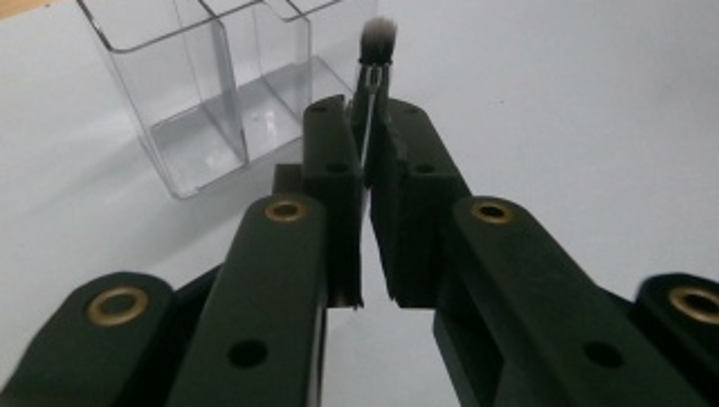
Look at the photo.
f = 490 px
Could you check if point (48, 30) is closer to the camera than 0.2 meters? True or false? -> false
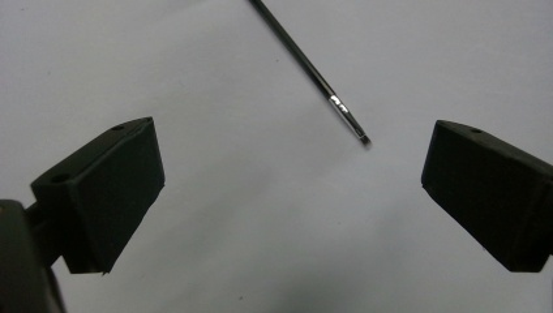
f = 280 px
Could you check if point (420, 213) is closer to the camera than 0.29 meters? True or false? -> true
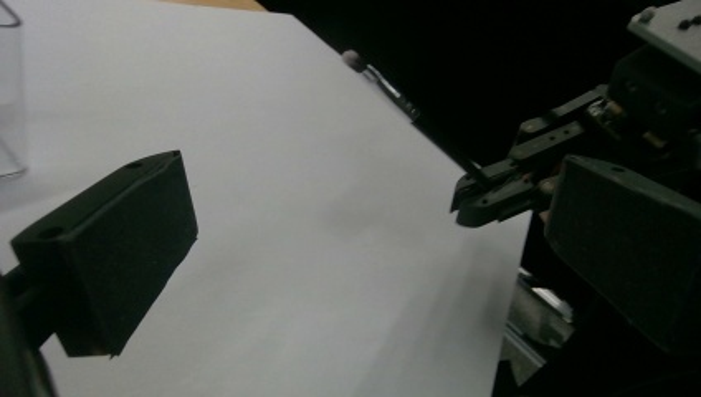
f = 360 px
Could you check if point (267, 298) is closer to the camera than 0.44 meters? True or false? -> true
